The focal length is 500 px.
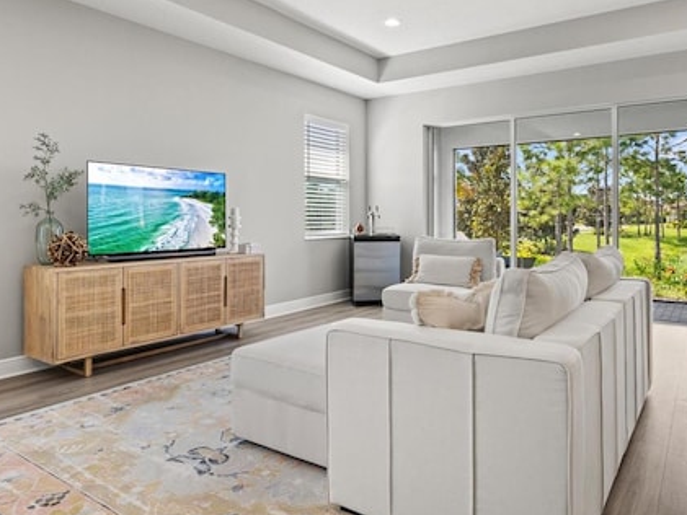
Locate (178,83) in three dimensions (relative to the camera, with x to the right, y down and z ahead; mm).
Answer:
(-1444, -1552, 4574)

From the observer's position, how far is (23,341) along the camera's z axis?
377 cm

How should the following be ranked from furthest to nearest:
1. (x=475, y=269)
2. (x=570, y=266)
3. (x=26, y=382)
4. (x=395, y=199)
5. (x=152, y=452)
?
(x=395, y=199) > (x=475, y=269) > (x=26, y=382) > (x=152, y=452) > (x=570, y=266)

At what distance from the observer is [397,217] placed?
6.57m

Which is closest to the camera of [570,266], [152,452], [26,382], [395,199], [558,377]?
[558,377]

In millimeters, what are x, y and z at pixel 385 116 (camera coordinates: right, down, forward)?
(579, -1881, 6567)

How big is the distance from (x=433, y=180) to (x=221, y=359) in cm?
366

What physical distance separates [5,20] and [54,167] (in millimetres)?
1000

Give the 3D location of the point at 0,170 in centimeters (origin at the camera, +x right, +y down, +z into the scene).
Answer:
(-226, -59, 360)

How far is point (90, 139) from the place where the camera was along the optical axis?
4.04 m

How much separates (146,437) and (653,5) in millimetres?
5013

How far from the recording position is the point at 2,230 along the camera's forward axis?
3.64m

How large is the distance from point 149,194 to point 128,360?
128cm

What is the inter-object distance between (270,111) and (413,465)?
4501 millimetres

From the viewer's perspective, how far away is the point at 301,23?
189 inches

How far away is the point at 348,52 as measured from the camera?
540 centimetres

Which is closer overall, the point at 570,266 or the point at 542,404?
the point at 542,404

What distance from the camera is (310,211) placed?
609 cm

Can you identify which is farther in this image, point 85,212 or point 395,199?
point 395,199

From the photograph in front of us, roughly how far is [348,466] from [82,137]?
3363mm

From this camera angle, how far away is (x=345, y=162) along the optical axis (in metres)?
6.51

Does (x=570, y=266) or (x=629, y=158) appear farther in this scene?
(x=629, y=158)

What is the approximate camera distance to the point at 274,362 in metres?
2.32
